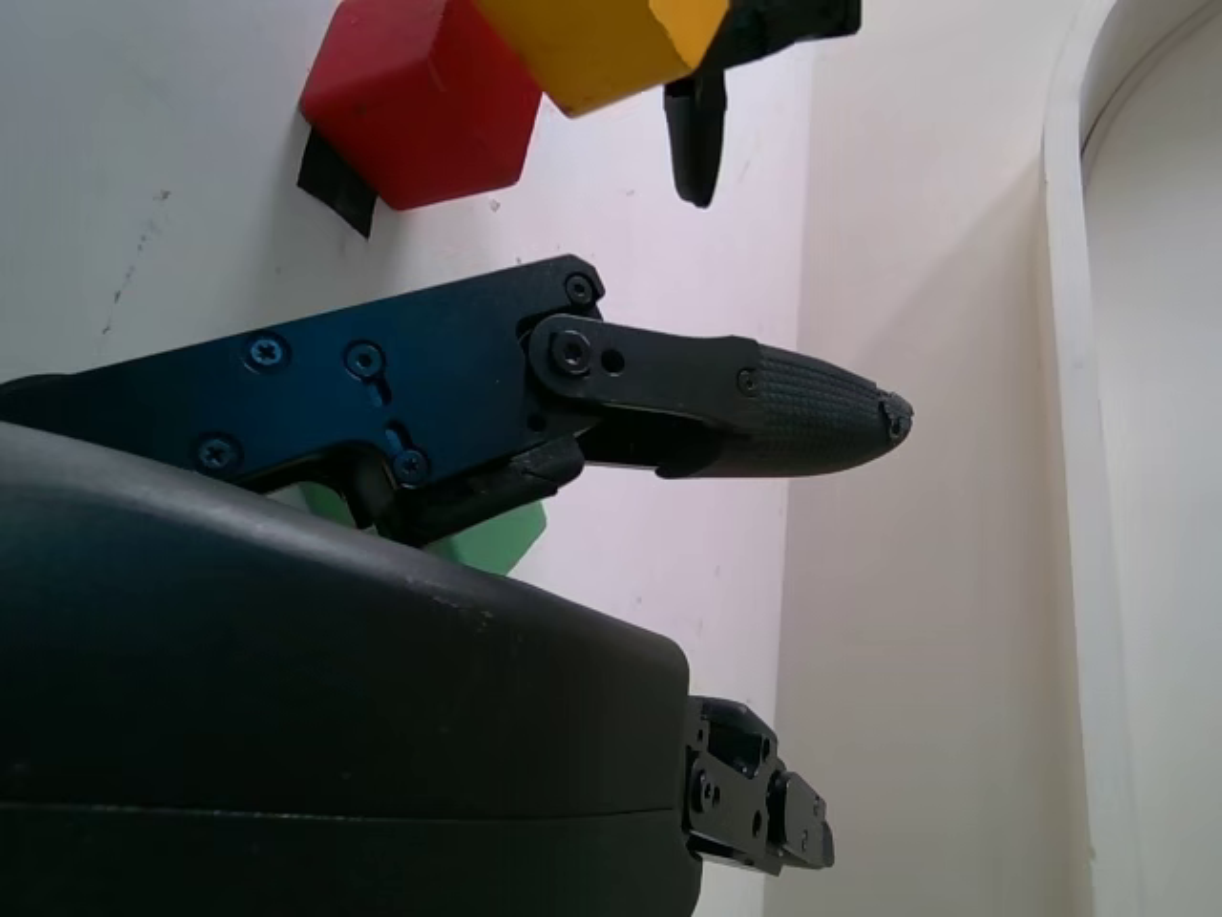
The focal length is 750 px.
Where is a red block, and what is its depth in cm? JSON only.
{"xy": [417, 90], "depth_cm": 20.1}
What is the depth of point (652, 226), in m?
0.452
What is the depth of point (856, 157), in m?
0.921
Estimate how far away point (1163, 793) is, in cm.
65.2
